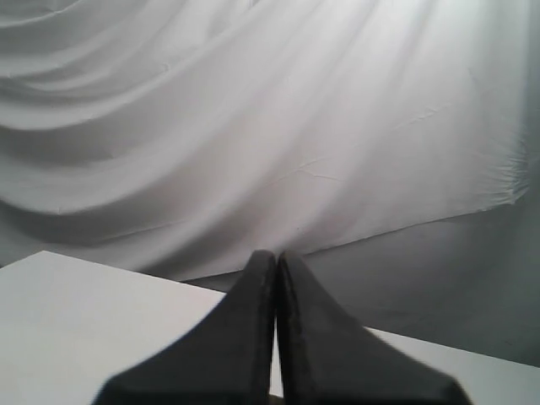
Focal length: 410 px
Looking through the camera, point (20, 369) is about 70.6 centimeters away.
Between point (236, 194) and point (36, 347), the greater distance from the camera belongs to point (236, 194).
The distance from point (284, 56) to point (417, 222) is 51.3 centimeters.
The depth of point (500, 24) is 87.4 centimeters.
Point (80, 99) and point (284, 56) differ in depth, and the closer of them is point (284, 56).
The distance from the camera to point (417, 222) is 99.5 centimeters.
